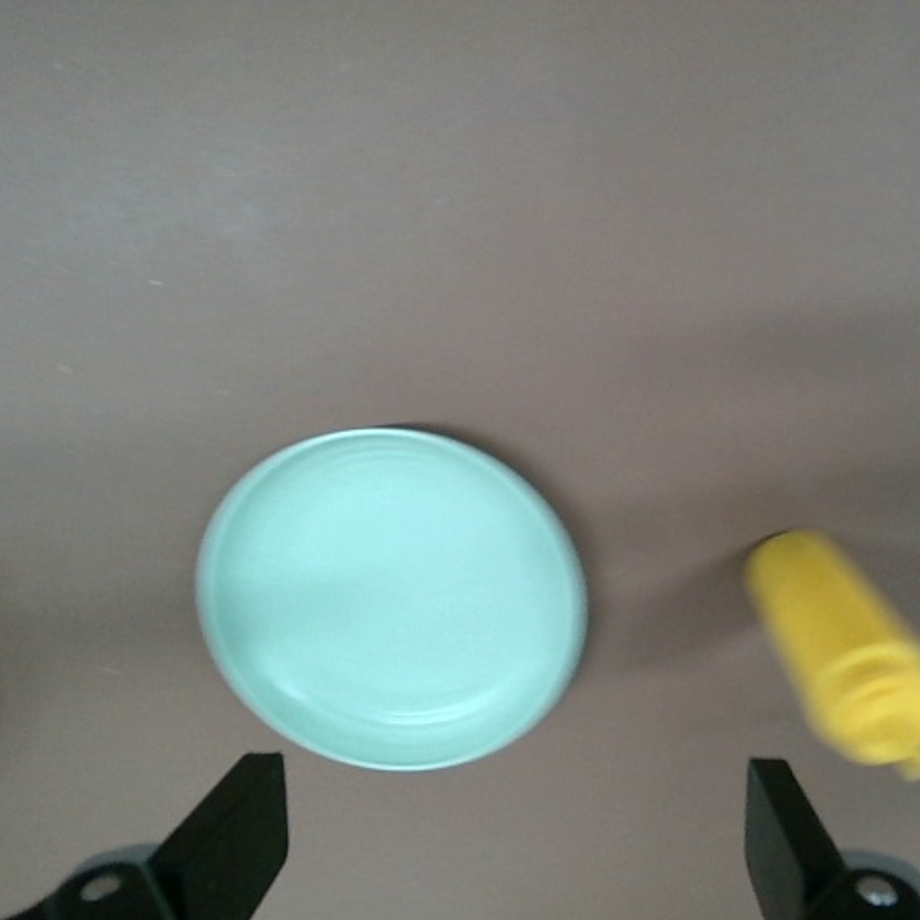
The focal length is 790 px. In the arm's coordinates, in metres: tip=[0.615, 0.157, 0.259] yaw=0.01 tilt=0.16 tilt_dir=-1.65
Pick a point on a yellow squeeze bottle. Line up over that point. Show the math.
Yellow squeeze bottle: at (870, 683)
Spot straight below the gripper: (557, 468)
Gap right in the picture ≈ 0.120 m
Gap up in the picture ≈ -0.048 m
Picture right, in the arm's axes = (cos(yaw), sin(yaw)) = (cos(0.01), sin(0.01)) = (1.000, 0.010)
Picture up, in the arm's axes = (-sin(yaw), cos(yaw)) = (-0.010, 1.000)
Move = gap right × picture right + gap up × picture up = 0.120 × (1.000, 0.010) + (-0.048) × (-0.010, 1.000) = (0.120, -0.047) m
Target = tip + move = (0.615, 0.157) + (0.120, -0.047) = (0.735, 0.110) m
Length of the move = √(0.120² + (-0.047)²) = 0.129 m
Lined up before moving (within 0.02 m)? 0.129 ≥ 0.02, so no
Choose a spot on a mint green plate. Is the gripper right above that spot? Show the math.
Mint green plate: at (394, 582)
Spot straight below the gripper: (557, 468)
Gap right in the picture ≈ -0.091 m
Gap up in the picture ≈ -0.063 m
Picture right, in the arm's axes = (cos(yaw), sin(yaw)) = (cos(0.01), sin(0.01)) = (1.000, 0.010)
Picture up, in the arm's axes = (-sin(yaw), cos(yaw)) = (-0.010, 1.000)
Move = gap right × picture right + gap up × picture up = -0.091 × (1.000, 0.010) + (-0.063) × (-0.010, 1.000) = (-0.090, -0.064) m
Target = tip + move = (0.615, 0.157) + (-0.090, -0.064) = (0.525, 0.093) m
Length of the move = √((-0.090)² + (-0.064)²) = 0.110 m
Lined up (within 0.02 m)? 0.110 ≥ 0.02, so no
